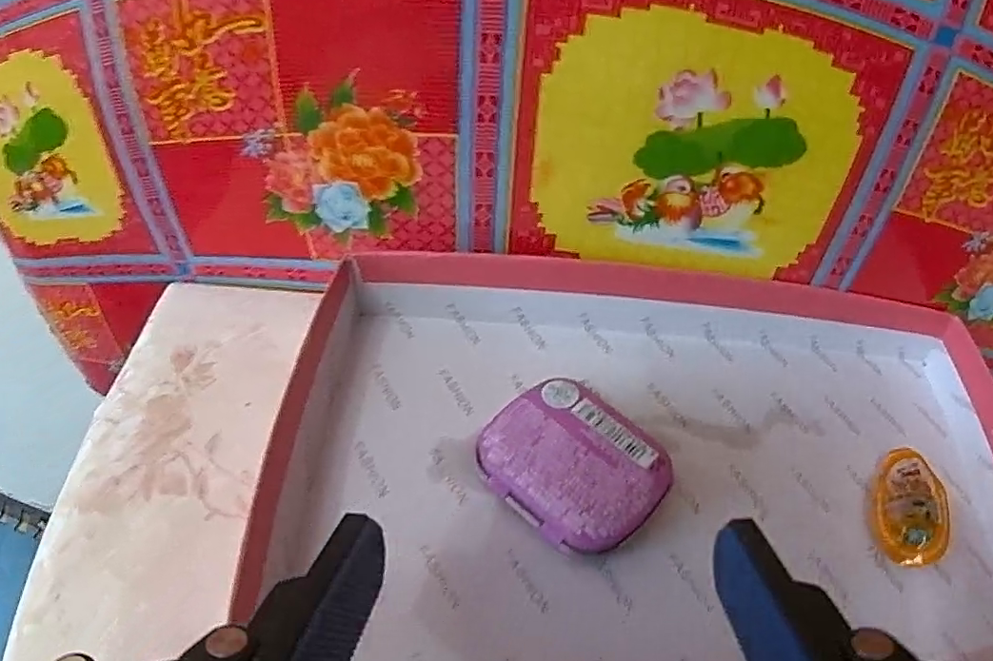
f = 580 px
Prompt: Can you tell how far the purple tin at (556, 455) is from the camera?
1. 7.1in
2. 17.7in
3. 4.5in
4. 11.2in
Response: 1

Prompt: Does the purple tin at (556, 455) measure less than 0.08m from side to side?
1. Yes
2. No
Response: 1

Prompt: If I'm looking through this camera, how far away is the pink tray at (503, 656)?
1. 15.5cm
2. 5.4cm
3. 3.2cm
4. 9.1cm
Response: 1

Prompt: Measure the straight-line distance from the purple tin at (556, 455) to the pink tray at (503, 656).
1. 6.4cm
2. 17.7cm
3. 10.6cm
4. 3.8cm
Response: 1

